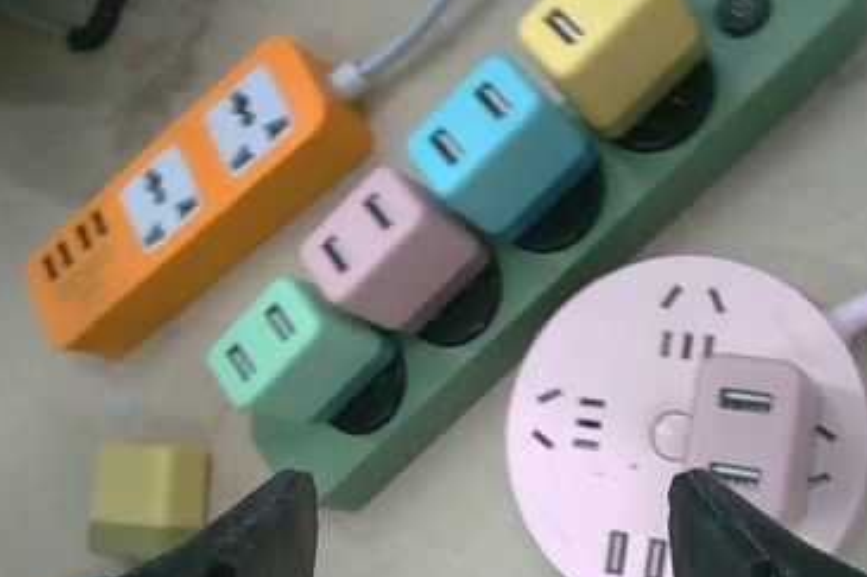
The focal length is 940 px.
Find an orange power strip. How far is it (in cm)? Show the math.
Position in the image: (191, 224)
Edges: (141, 152), (238, 260)
Size in the image = sqrt((238 - 141)**2 + (260 - 152)**2) = 145 px
True size ~ 5.8 cm
Distance from the camera = focal length * true size / size in the image = 940 * 5.8 / 145 = 37.6 cm
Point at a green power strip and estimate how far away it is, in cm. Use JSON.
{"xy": [770, 10], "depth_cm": 27.5}
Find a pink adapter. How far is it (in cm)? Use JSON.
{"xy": [751, 423], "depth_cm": 22.0}
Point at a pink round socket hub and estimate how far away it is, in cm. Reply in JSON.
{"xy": [583, 440], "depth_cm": 28.5}
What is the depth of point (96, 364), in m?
0.415
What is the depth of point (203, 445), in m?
0.385
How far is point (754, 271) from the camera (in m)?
0.269
